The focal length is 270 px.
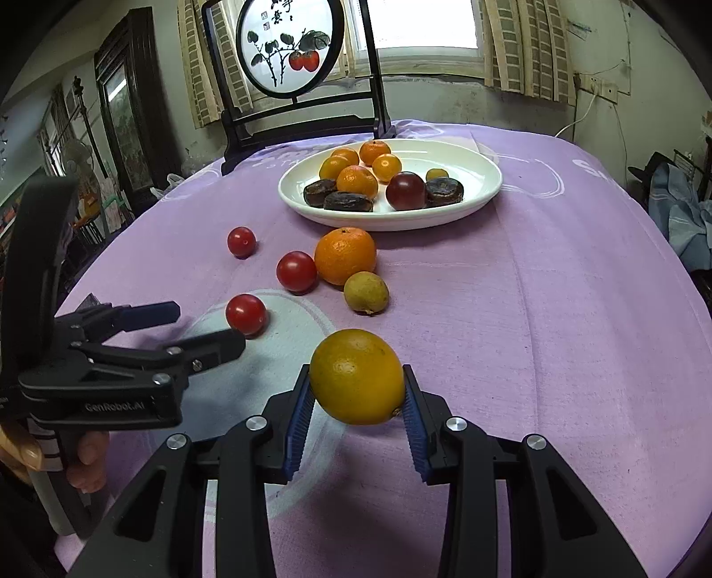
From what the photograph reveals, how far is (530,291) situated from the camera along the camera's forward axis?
172 millimetres

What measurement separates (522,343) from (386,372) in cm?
10.3

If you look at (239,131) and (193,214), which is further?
(239,131)

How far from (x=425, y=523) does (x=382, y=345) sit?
0.284ft

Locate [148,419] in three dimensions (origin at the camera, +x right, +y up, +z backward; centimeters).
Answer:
(-7.9, -4.4, -7.4)

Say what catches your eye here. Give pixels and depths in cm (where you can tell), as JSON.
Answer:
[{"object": "round painted panel", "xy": [289, 49]}, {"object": "yellow-orange fruit", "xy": [357, 376], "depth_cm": 9.5}]

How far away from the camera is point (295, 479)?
0.115 meters

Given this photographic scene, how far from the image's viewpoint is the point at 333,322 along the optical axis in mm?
182

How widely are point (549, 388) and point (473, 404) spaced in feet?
0.158

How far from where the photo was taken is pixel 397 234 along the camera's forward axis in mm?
240

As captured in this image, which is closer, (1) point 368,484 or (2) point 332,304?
(1) point 368,484

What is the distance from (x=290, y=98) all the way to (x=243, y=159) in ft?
0.643

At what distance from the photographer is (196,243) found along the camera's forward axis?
0.294 m

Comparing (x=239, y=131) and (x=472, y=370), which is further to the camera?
(x=239, y=131)

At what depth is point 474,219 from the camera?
0.243 meters

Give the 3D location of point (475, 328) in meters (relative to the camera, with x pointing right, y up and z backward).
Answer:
(0.075, -0.016, -0.161)

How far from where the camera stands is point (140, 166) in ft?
3.644

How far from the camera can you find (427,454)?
0.067 m
